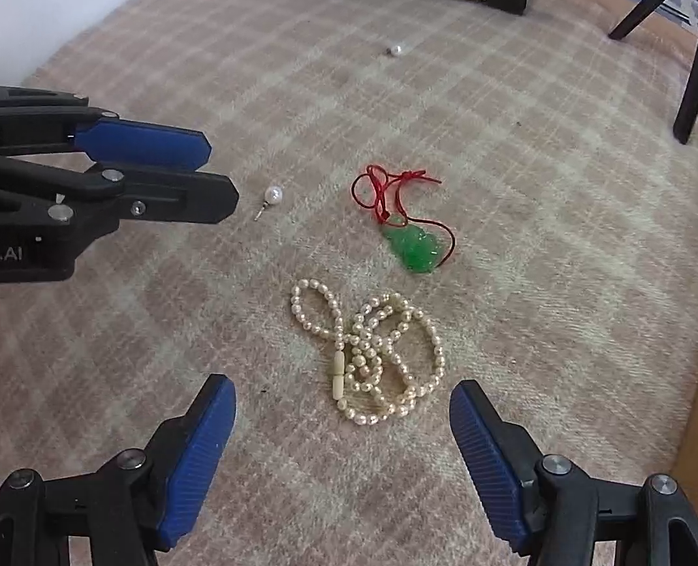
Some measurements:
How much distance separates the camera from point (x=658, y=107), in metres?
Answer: 0.213
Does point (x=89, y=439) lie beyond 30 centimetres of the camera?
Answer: no
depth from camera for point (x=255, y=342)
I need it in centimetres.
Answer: 16.3
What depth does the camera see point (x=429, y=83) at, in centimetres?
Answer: 22.5
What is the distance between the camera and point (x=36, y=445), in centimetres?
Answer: 14.8
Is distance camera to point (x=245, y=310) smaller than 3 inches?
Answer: no
